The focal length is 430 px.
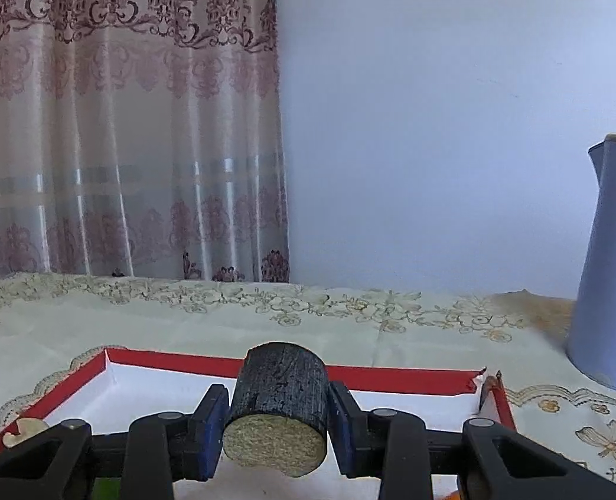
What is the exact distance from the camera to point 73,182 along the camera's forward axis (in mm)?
924

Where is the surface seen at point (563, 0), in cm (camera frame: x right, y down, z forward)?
(57.0, -56.2, 74.3)

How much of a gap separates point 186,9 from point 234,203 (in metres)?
0.59

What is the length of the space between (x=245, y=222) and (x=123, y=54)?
617 mm

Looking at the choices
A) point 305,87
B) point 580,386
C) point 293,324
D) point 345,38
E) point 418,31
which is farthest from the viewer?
point 305,87

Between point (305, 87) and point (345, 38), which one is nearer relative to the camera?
point (345, 38)

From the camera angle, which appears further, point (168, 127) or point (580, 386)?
point (168, 127)

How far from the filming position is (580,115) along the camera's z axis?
798mm

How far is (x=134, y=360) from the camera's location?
0.35 meters

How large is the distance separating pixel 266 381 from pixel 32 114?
3.045 ft

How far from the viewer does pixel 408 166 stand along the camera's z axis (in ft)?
3.59

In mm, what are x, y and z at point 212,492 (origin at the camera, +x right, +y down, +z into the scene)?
(-56, 145, 233)

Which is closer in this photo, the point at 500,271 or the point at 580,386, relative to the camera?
the point at 580,386

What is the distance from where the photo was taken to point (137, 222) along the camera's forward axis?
1012mm

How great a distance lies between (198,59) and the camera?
1.14 metres

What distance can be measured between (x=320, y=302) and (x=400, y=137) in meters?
0.67

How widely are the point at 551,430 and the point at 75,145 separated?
40.87 inches

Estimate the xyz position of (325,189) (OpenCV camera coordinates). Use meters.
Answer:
(0.050, -0.173, 1.263)

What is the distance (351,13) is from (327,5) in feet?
0.29

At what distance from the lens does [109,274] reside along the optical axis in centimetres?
99.9

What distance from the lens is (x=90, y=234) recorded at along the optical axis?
38.35 inches

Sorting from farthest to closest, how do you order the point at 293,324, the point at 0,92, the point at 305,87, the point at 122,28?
the point at 305,87 → the point at 122,28 → the point at 0,92 → the point at 293,324

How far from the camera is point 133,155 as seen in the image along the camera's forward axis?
0.98 meters
